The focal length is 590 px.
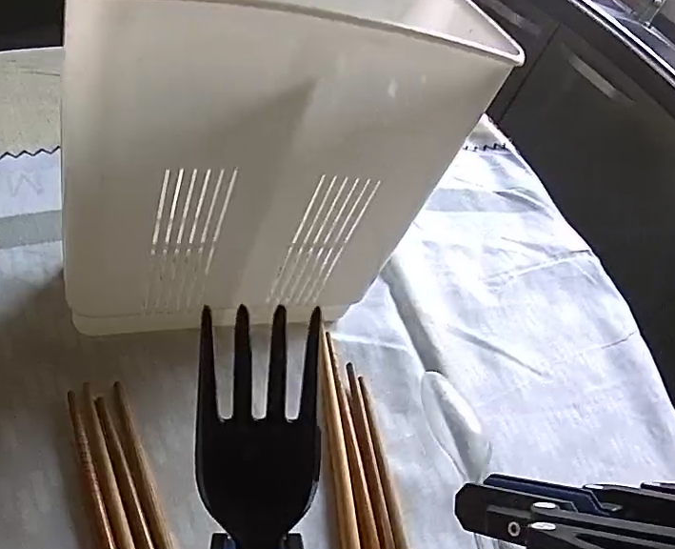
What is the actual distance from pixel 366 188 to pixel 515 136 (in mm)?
825

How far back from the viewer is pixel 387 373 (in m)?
0.28

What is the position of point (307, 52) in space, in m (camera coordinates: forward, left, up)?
(0.157, 0.007, 0.063)

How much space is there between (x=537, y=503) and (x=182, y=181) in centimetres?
15.6

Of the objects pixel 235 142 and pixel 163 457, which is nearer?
pixel 235 142

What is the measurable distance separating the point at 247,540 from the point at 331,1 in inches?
7.28

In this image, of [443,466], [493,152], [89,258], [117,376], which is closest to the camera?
[89,258]

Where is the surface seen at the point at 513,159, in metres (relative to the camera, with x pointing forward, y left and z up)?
(0.481, -0.150, 0.102)

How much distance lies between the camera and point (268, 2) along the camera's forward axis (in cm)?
14.2

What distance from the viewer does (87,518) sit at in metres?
0.18

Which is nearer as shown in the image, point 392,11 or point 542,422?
point 392,11

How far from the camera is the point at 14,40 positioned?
1.52 metres

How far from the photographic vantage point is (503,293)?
35.5 centimetres

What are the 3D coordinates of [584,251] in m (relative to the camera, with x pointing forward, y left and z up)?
(0.428, -0.191, 0.026)

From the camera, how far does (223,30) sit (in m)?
0.14

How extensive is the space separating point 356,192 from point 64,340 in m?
0.14

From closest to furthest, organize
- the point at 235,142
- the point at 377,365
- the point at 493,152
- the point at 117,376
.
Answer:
the point at 235,142 < the point at 117,376 < the point at 377,365 < the point at 493,152

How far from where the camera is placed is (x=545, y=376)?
1.064ft

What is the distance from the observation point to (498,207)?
0.42 metres

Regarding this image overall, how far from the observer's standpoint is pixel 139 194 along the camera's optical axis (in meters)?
0.18

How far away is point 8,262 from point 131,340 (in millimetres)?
75

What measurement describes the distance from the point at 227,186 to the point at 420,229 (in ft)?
0.64

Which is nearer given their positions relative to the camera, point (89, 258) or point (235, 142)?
point (235, 142)
